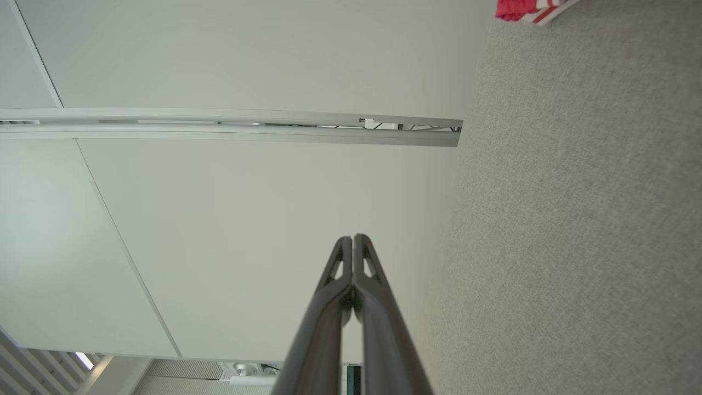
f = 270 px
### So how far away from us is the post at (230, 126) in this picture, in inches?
28 in

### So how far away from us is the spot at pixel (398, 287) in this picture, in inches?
37 in

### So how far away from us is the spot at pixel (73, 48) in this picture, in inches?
24 in

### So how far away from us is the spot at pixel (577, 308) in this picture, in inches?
6 in

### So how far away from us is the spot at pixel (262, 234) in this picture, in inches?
34 in

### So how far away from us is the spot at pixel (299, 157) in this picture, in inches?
29 in

